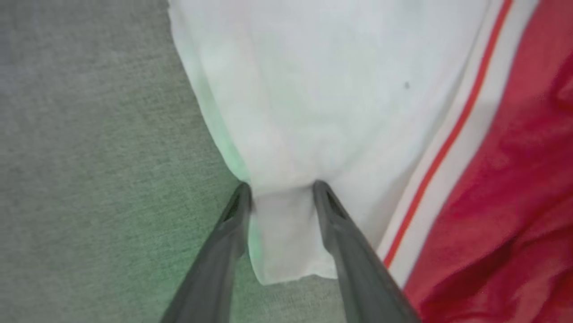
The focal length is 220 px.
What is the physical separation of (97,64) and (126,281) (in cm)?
9.6

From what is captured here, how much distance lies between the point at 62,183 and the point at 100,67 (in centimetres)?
5.3

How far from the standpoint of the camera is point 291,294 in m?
0.105

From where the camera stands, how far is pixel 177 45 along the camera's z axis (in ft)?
0.271

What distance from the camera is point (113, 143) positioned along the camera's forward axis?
0.291 ft

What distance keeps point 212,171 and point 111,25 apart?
0.069m

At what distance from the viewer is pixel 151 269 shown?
3.90 inches

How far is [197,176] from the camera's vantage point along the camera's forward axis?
0.093 meters

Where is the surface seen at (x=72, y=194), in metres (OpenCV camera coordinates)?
(-0.093, 0.017, 0.093)

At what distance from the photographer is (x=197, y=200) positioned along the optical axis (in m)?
0.094

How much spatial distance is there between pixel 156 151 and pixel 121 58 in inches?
1.51

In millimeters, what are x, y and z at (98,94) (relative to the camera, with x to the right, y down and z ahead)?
(-75, -24, 86)

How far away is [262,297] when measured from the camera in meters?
0.104

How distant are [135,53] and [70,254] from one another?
0.318 ft

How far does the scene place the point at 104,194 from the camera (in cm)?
9.3

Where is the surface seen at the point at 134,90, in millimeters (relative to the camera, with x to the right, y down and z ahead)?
(-60, -26, 85)

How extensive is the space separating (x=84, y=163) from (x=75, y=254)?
0.045m

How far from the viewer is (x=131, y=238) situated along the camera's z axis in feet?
0.315
